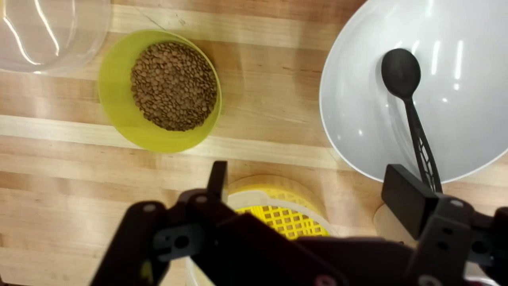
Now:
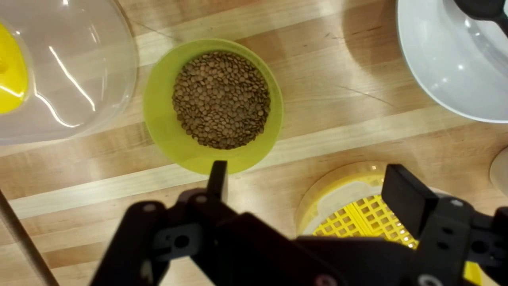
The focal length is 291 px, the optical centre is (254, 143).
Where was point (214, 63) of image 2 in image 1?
[177, 53]
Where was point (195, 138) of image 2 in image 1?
[142, 111]
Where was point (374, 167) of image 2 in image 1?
[286, 183]
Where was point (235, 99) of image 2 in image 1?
[186, 90]
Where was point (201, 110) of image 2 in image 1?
[154, 89]
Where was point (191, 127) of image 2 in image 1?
[141, 100]
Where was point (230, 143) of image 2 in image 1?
[171, 125]
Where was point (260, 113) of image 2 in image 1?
[204, 108]
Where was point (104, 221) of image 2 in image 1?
[38, 157]
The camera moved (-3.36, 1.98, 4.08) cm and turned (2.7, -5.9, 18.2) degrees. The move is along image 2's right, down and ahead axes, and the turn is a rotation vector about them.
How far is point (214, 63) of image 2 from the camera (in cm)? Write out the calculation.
In image 1: (177, 53)
Lens distortion: small
With the camera's turn undone = (177, 53) rotated by (-2.7, 5.9, -18.2) degrees = (187, 92)
Shift in y = 92 - 63 = 29 px
Pixels from centre = 92 - 143 = -51 px
Depth = (focal length * move down - pixels from centre * move ahead) / shift = (291 * 1.98 - (-51) * 4.08) / 29 = (576.18 - (-208.08)) / 29 = 784.26 / 29 = 27.0 cm
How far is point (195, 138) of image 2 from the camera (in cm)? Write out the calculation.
In image 1: (142, 111)
Lens distortion: small
With the camera's turn undone = (142, 111) rotated by (-2.7, 5.9, -18.2) degrees = (173, 156)
Shift in x = 173 - 195 = -22 px
Pixels from centre = 173 - 254 = -81 px
Depth = (focal length * move right - pixels from centre * move ahead) / shift = (291 * (-3.36) - (-81) * 4.08) / (-22) = (-977.76 - (-330.48)) / (-22) = -647.28 / (-22) = 29.4 cm
